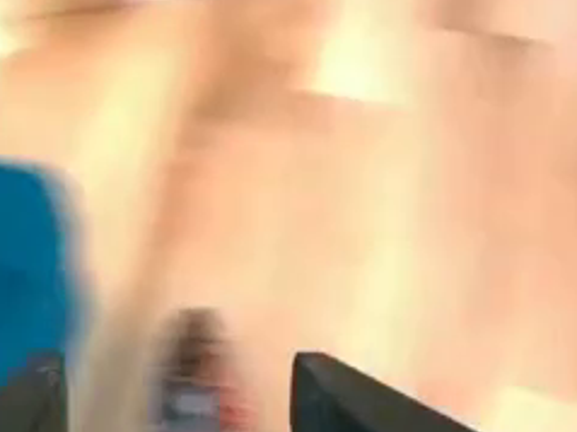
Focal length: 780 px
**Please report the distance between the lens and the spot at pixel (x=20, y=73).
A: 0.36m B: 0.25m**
A

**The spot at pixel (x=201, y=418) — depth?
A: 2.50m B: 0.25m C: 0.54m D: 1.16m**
B

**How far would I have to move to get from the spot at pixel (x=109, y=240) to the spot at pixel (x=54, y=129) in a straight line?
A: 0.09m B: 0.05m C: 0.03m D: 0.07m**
D

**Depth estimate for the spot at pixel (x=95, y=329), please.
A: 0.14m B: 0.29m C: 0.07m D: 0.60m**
B

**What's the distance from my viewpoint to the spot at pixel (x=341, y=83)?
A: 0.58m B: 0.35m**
B

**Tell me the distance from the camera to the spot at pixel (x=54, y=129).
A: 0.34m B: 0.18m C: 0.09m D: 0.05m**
A

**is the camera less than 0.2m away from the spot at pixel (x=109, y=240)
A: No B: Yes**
A

